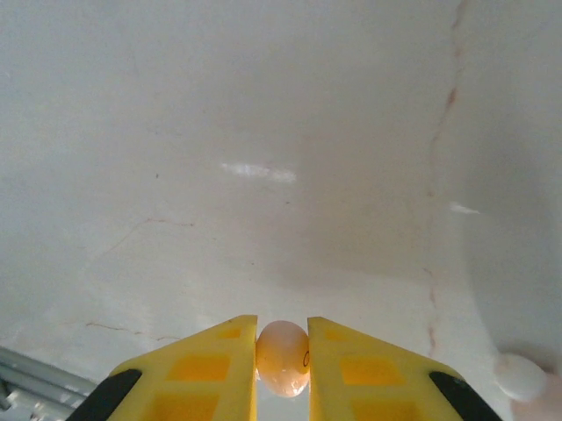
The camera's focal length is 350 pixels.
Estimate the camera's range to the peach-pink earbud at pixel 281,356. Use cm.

Approx. 8.5 cm.

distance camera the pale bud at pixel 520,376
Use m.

Approx. 0.099 m.

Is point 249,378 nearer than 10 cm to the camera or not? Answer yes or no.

Yes.

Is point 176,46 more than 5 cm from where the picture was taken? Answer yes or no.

Yes.

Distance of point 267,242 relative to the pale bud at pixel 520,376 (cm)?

Approx. 8.4 cm.

